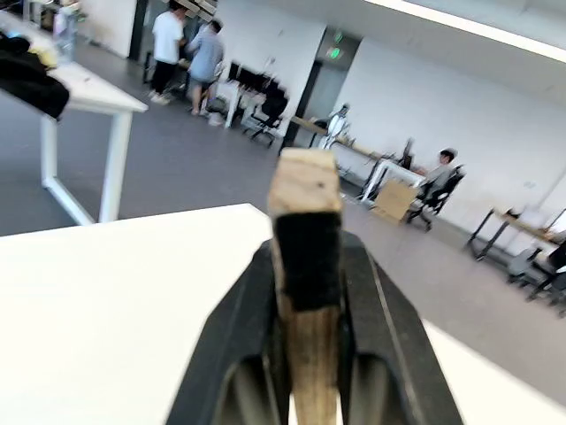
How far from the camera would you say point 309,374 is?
71 millimetres

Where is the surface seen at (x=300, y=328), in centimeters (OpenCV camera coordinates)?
(0.0, 2.4, 6.4)

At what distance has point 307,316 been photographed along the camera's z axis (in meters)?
0.062

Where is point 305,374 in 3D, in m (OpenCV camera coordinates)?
(0.002, 0.039, 0.071)

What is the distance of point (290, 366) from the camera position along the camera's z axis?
0.070m

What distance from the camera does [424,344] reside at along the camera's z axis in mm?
55

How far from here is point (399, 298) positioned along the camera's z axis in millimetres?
61

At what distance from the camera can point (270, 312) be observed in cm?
6.0

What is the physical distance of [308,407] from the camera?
0.077 metres

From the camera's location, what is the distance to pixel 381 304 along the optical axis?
60 mm

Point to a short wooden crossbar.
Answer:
(304,266)
